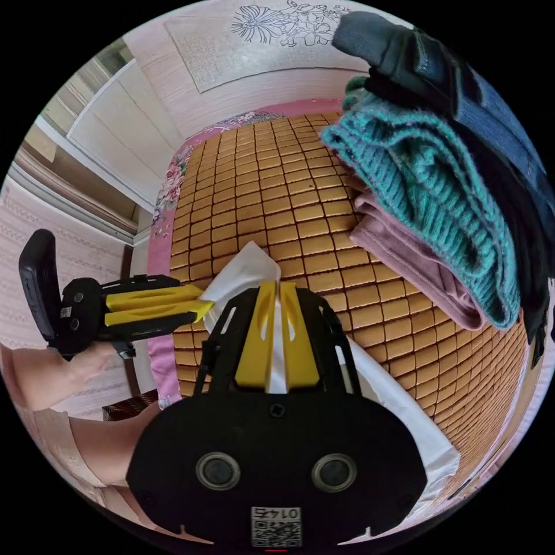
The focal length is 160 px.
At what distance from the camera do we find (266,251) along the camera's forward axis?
0.200 metres

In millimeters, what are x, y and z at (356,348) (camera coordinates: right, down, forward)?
(83, 68, 150)

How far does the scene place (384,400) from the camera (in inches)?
5.24

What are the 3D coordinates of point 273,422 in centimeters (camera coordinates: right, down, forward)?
(-0.1, 4.4, 4.0)

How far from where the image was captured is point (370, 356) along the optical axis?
14.9cm

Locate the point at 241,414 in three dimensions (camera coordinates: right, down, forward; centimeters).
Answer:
(-1.1, 4.3, 4.2)

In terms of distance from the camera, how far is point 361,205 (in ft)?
0.548

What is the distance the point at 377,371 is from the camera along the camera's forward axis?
14.1 centimetres

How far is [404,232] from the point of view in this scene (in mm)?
147

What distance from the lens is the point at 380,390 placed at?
13.7 cm

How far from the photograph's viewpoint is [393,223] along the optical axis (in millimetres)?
150

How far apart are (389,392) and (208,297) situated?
0.246m

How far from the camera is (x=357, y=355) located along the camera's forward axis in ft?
0.487
